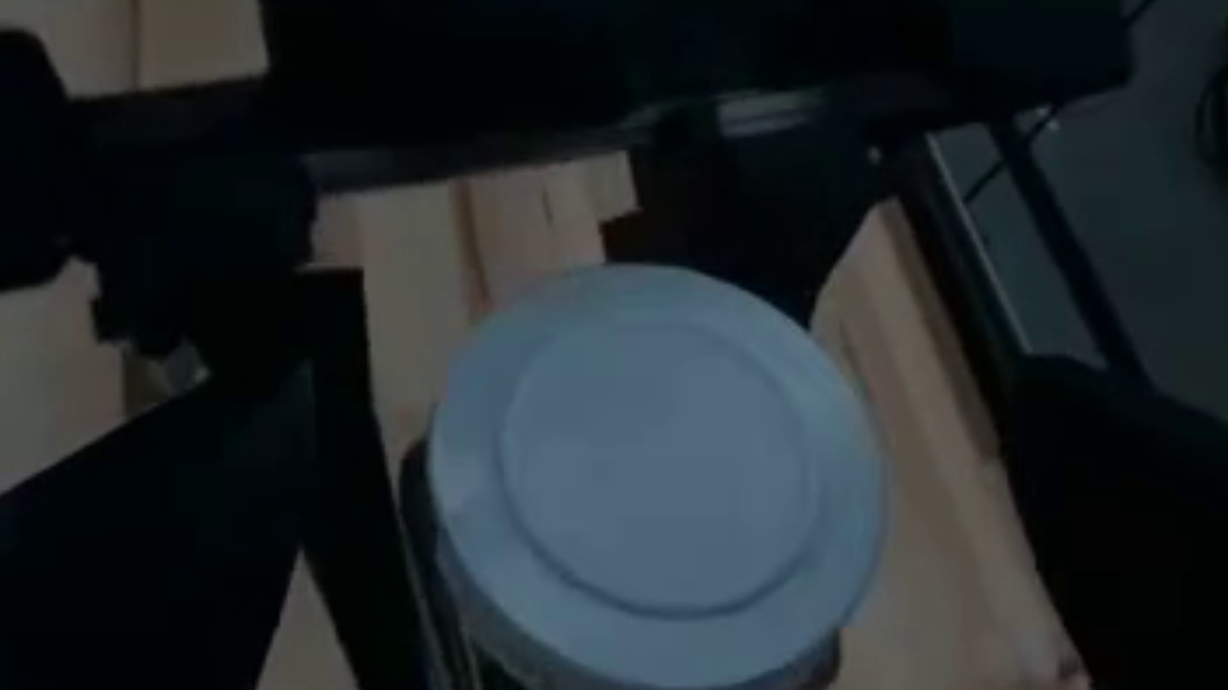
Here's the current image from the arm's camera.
- the lid seen at [655, 485] aperture needed (cm): 4.5
- the lid seen at [655, 485] range from camera (cm): 11.2
